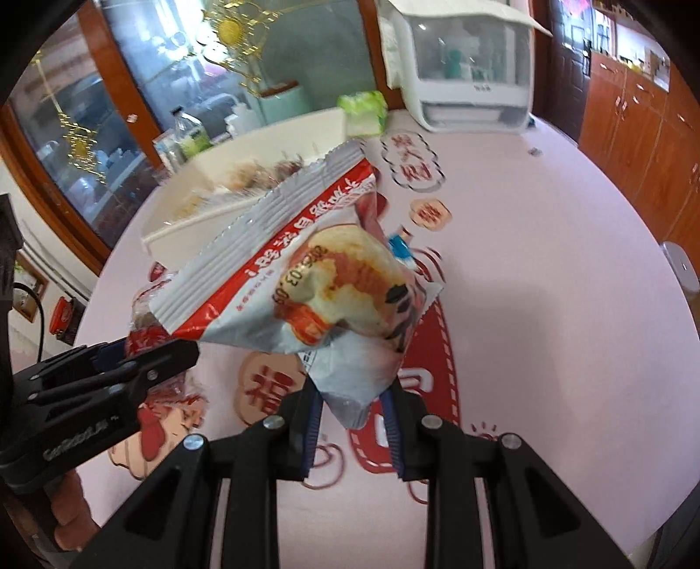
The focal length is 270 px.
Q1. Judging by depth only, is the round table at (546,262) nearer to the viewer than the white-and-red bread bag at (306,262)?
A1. nope

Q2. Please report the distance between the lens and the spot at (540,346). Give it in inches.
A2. ~7.7 inches

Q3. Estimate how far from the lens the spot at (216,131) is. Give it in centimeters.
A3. ~54.0 centimeters

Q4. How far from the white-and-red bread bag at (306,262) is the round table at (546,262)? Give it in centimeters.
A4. ~28.5 centimeters

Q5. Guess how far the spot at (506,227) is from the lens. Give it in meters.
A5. ~0.271 meters

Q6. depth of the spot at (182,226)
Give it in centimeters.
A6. ~26.4 centimeters

